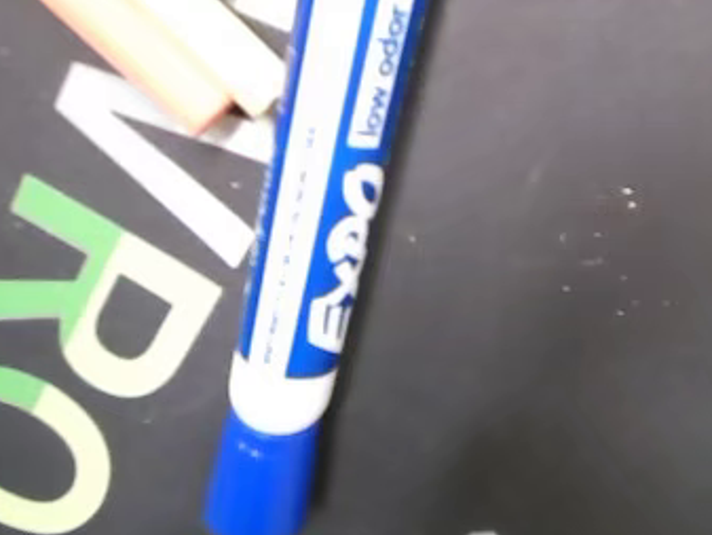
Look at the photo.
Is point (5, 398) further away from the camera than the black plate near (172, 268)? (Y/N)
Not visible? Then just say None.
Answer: None
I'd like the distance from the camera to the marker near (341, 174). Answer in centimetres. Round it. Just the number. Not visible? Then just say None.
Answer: 10
